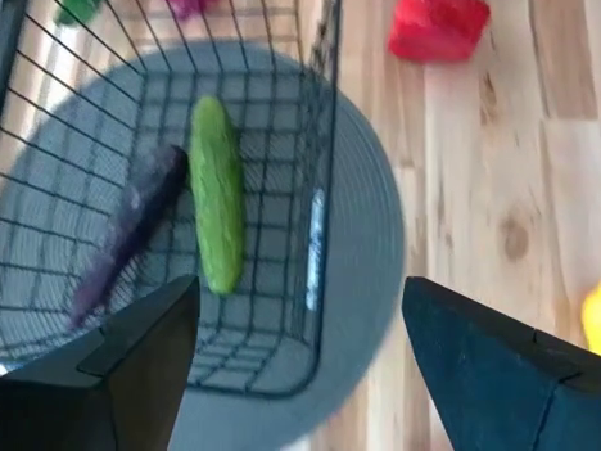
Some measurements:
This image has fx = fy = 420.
Operator: Sliding the basket at 94,86 straight sideways out of the frame, which way is the longer trip, left or right? Answer in JSON.
Robot: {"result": "right"}
Operator: Hit the basket at 94,86 sideways toward the farthest side edge of the frame. Which way is that, left or right? Answer in JSON.
Robot: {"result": "right"}
